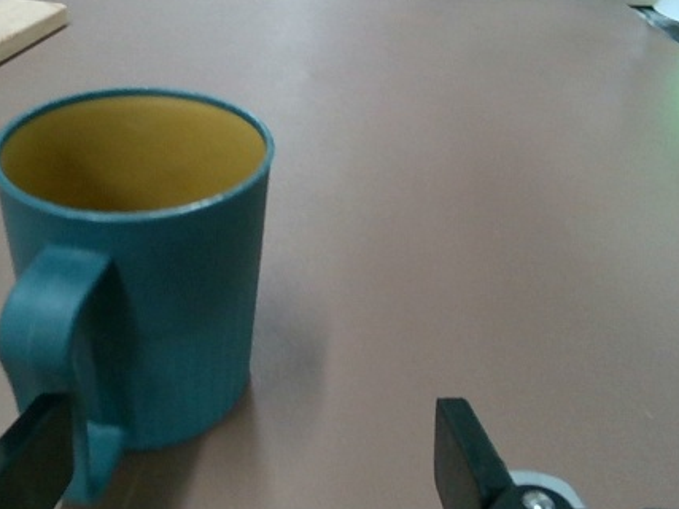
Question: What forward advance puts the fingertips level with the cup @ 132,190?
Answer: 6.4 cm.

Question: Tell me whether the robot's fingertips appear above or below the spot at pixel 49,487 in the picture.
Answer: Above.

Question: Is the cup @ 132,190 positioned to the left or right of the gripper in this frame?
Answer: Left.

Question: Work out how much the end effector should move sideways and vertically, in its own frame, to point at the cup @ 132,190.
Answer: 4.8 cm left, 5.1 cm up.

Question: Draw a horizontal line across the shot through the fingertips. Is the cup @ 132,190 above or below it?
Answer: Above.

